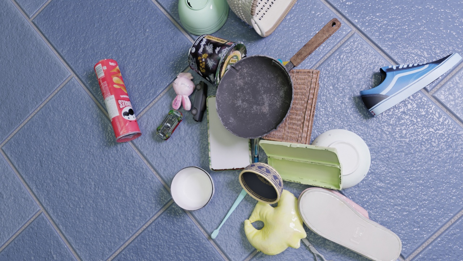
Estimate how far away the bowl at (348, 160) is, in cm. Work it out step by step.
Edge pixels: (327, 130), (361, 180)
Physical span: about 14.9 cm
Apparent span = sqrt((361 - 327)^2 + (180 - 130)^2) = 60 px
Focal length: about 330 px
Depth = focal length * physical span / apparent span = 330 * 14.9 / 60 = 82.0 cm
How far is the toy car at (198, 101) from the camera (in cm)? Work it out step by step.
Edge pixels: (203, 81), (196, 121)
Physical span: about 11.1 cm
Apparent span = sqrt((203 - 196)^2 + (121 - 81)^2) = 41 px
Depth = focal length * physical span / apparent span = 330 * 11.1 / 41 = 89.3 cm
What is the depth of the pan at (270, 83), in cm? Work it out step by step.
Edge pixels: (332, 18), (261, 137)
Physical span: about 32.2 cm
Apparent span = sqrt((332 - 261)^2 + (137 - 18)^2) = 139 px
Depth = focal length * physical span / apparent span = 330 * 32.2 / 139 = 76.4 cm
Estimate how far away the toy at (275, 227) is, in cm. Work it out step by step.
Edge pixels: (282, 189), (299, 247)
Physical span: about 14.9 cm
Apparent span = sqrt((299 - 282)^2 + (247 - 189)^2) = 60 px
Depth = focal length * physical span / apparent span = 330 * 14.9 / 60 = 82.0 cm
